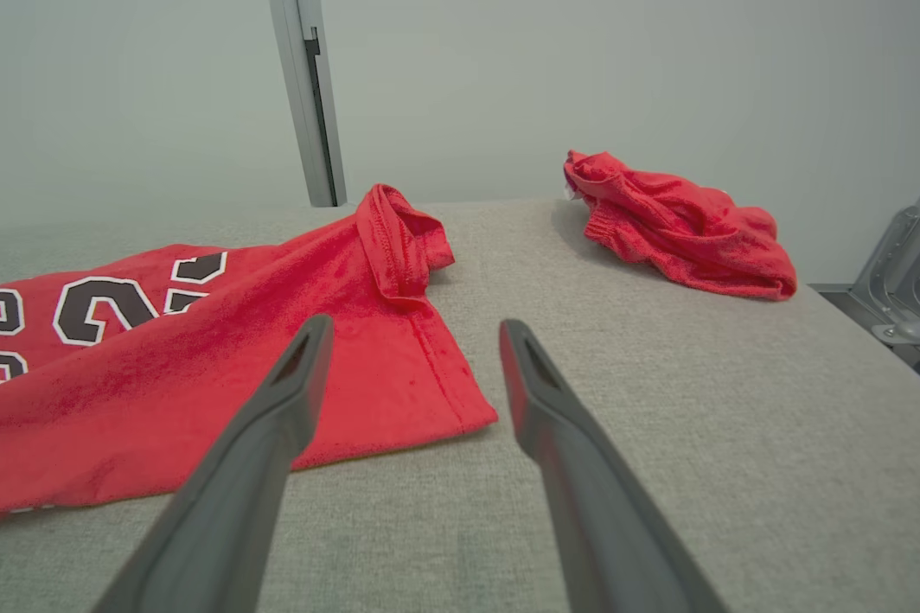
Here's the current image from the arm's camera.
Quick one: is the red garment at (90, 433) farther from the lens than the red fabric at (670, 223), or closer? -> closer
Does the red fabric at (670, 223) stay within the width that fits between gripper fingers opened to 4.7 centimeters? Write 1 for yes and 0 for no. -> 0
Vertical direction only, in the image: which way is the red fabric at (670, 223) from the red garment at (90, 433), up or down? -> up
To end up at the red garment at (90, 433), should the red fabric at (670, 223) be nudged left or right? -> left
